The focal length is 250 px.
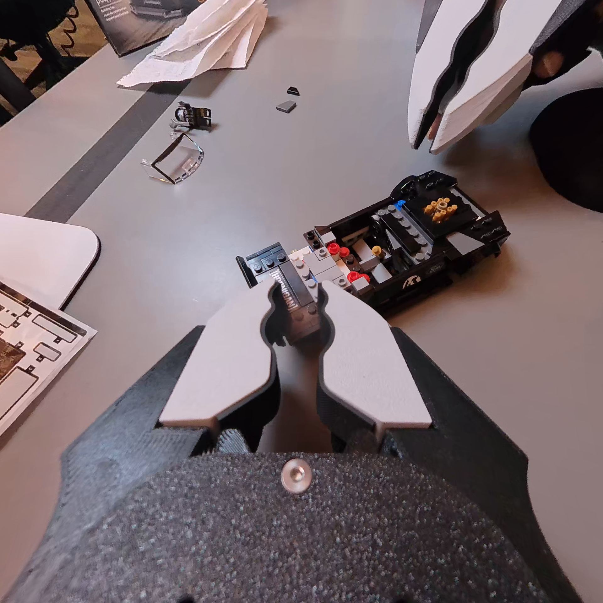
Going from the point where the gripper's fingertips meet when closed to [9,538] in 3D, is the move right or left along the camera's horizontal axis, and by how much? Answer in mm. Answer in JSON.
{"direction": "left", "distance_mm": 149}

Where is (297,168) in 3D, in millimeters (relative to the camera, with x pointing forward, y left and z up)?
(229, 4, 121)

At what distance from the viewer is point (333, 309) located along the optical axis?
4.07 inches

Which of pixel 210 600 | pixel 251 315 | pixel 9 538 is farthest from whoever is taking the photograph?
pixel 9 538

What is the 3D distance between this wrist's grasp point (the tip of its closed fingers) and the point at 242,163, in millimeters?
163

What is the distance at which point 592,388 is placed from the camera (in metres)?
0.136

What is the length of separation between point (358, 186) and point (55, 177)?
0.299 m

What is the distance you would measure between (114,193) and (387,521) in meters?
0.305

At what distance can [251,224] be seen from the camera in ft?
0.677

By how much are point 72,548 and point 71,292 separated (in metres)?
0.209

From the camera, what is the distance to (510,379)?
0.141m

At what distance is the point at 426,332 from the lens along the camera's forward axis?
15.7 centimetres

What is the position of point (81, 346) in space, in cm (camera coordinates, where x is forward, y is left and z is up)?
(17.1, 14.8, -3.0)

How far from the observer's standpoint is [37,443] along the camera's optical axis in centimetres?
14.9

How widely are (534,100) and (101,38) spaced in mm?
3202

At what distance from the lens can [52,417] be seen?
15.5 cm

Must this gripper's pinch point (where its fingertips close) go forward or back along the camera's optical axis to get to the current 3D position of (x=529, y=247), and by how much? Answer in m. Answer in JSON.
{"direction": "forward", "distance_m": 0.031}

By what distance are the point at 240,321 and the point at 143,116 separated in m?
0.330

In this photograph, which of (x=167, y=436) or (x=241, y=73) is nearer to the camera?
(x=167, y=436)

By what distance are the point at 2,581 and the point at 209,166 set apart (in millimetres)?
296

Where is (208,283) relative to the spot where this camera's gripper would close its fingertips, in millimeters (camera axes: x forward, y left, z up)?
(43, 67, 4)

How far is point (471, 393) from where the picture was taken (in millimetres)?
140

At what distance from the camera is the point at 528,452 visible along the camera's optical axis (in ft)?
0.415

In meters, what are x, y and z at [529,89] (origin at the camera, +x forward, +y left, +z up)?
(0.245, -0.220, 0.205)

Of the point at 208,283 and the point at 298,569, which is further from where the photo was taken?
the point at 208,283

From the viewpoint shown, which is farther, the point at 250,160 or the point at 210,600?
the point at 250,160

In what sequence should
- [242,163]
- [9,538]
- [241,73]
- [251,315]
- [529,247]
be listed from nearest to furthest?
[251,315] → [9,538] → [529,247] → [242,163] → [241,73]
